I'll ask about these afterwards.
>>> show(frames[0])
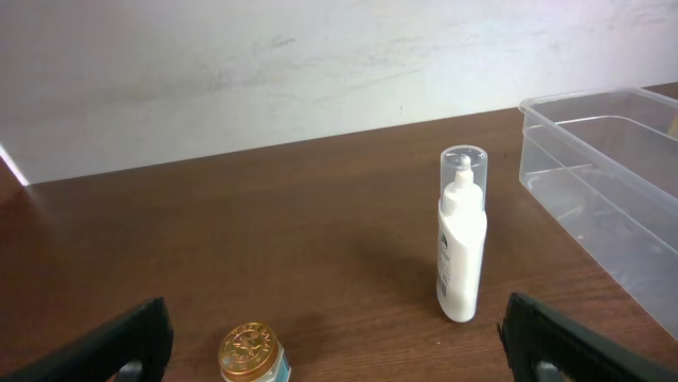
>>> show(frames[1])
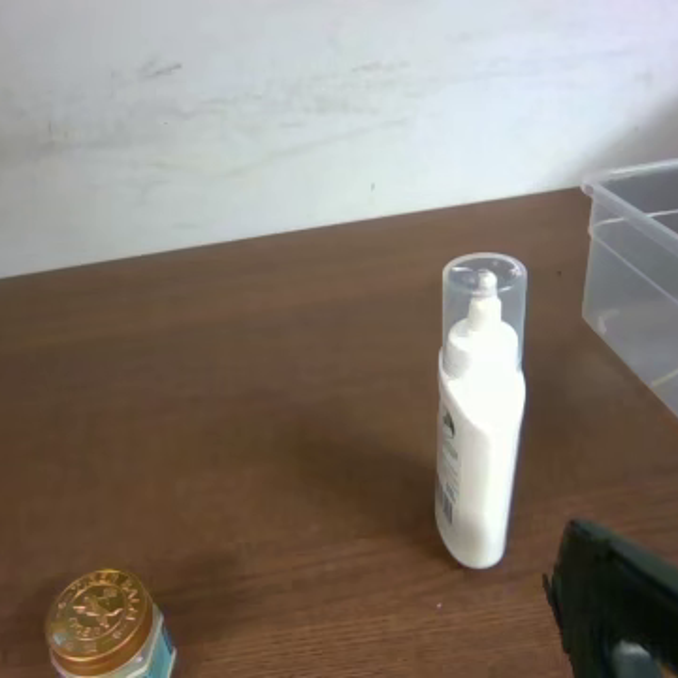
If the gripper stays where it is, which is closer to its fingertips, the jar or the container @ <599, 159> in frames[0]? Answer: The jar.
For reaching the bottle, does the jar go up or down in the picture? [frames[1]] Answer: Up.
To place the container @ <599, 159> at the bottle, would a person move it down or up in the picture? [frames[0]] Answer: Down.
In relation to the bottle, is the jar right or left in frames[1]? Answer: Left.
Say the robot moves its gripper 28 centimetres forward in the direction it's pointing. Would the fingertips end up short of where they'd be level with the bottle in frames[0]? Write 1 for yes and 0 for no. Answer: 0
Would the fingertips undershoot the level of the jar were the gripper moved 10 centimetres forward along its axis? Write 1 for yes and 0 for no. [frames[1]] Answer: 0
